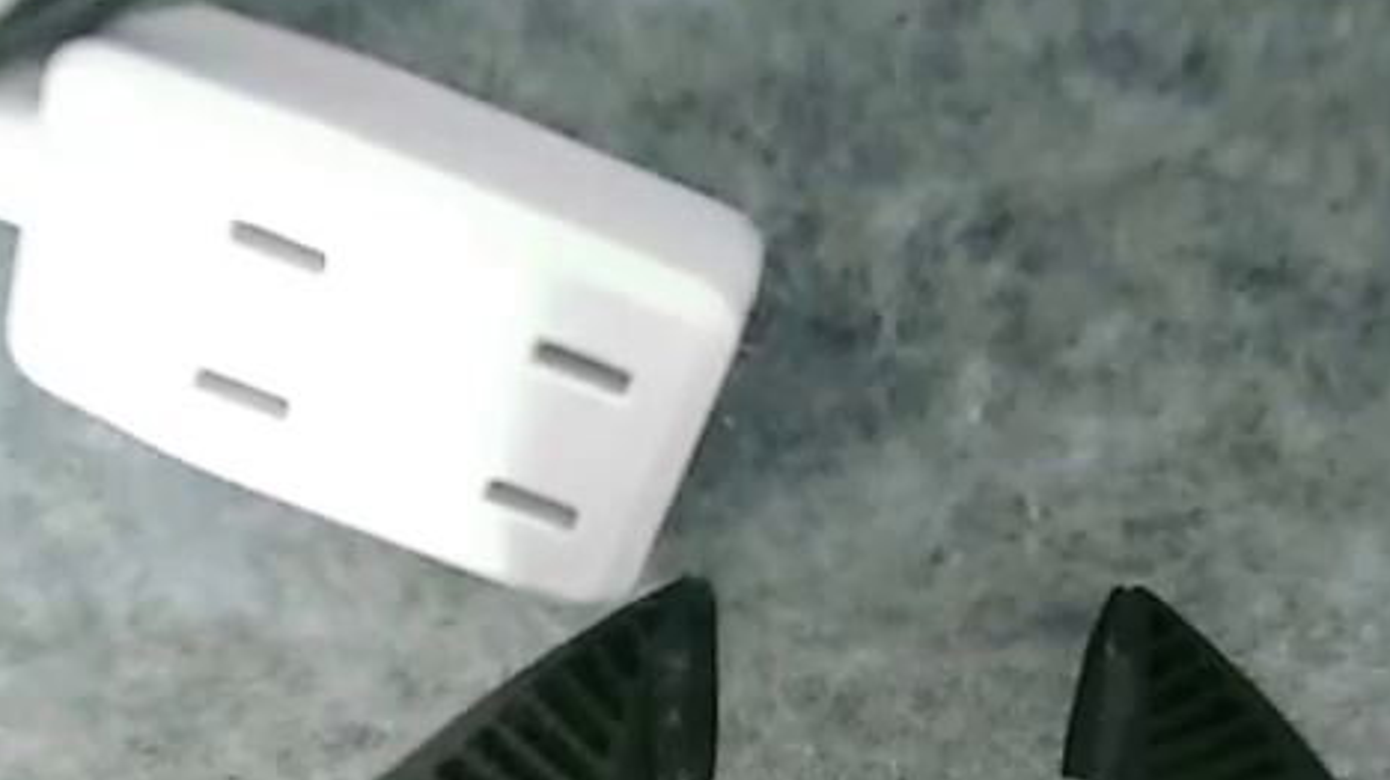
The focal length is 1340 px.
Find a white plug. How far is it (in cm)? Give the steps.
Position in the image: (373, 299)
Edge pixels: (251, 486), (414, 79)
Apparent span = √((414 − 251)² + (486 − 79)²) = 438 px
True span ≈ 3.2 cm
Distance = focal length × true span ÷ apparent span = 1340 × 3.2 ÷ 438 = 9.8 cm
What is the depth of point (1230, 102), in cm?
10.6
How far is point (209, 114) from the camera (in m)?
0.09
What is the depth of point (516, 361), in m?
0.09
